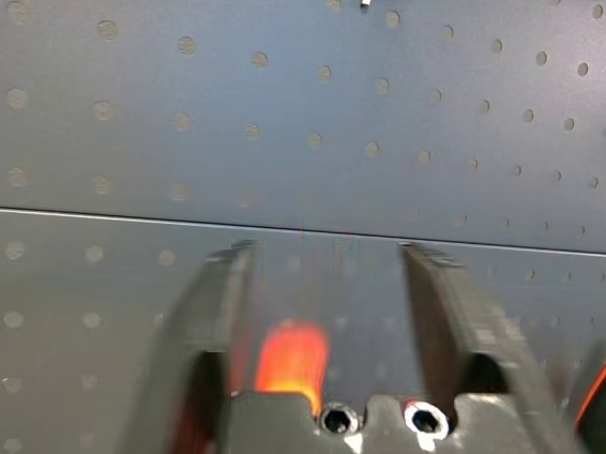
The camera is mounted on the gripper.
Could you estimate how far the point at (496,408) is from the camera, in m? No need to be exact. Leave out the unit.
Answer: 0.07
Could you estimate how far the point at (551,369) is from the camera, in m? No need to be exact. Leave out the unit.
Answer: 0.23
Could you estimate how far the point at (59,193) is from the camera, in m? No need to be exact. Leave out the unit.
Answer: 0.14
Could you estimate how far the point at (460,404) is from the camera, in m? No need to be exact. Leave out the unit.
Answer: 0.07
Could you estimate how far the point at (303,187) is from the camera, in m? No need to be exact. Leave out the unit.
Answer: 0.17
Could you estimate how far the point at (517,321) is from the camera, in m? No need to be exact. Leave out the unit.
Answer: 0.22
